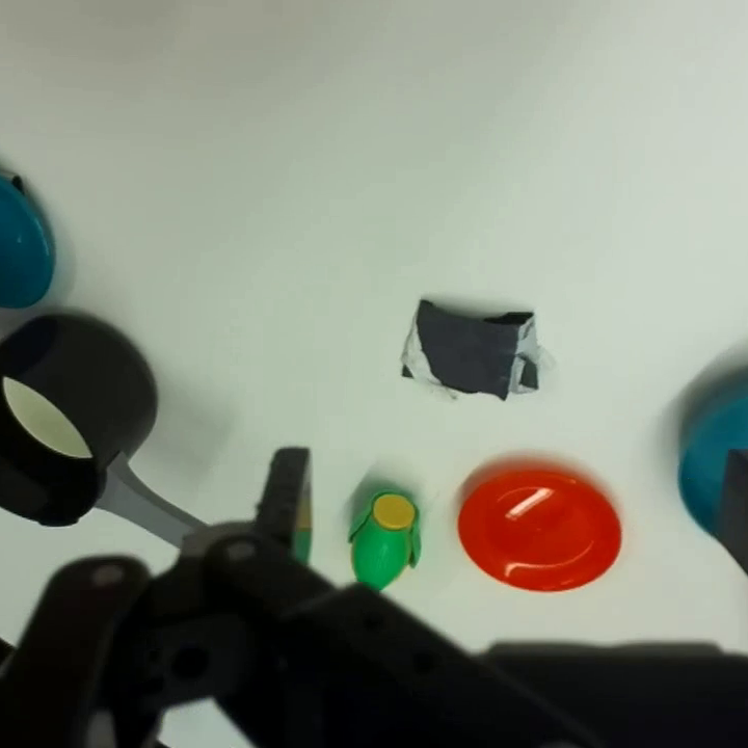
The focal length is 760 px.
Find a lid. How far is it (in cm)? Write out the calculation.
Pixel: (540, 526)
Opposite edges: (458, 528), (620, 528)
Size in the image = 620 − 458 = 162 px
True size ≈ 9.5 cm
Distance = focal length × true size ÷ size in the image = 760 × 9.5 ÷ 162 = 44.6 cm
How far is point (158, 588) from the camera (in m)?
0.113
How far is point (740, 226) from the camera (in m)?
0.341
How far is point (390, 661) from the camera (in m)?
0.085
